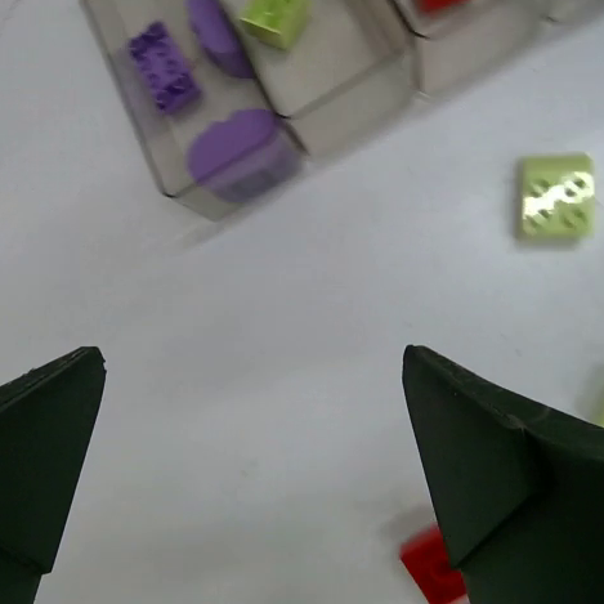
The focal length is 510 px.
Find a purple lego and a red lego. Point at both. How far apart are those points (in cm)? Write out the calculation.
Purple lego: pixel (157, 57), depth ~ 34.0 cm
Red lego: pixel (424, 555), depth ~ 26.0 cm
Gap across the image ~ 33.6 cm
Depth gap = 34.0 - 26.0 = 8.0 cm
Total distance = sqrt(gap across the image**2 + depth gap**2) = sqrt(33.6**2 + 8.0**2) = 34.5 cm
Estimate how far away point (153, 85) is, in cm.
33.7
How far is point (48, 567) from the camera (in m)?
0.116
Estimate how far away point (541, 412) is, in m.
0.091
